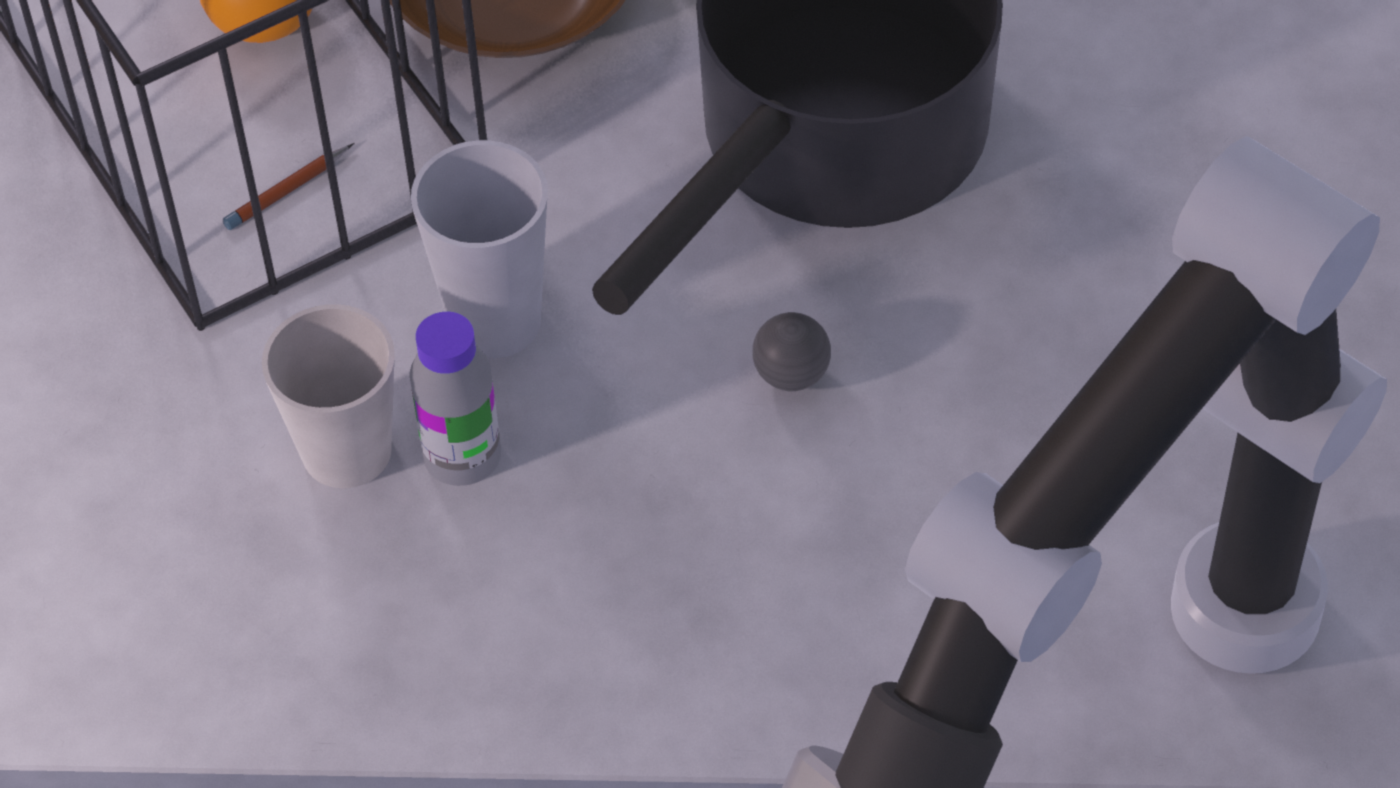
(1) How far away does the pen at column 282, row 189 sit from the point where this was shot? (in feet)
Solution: 6.0 ft.
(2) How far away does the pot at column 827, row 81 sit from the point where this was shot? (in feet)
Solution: 6.2 ft.
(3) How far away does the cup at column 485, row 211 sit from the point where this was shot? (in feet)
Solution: 5.8 ft.
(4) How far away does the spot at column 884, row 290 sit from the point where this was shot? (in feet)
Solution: 5.9 ft.
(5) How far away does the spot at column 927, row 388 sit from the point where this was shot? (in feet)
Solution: 5.8 ft.
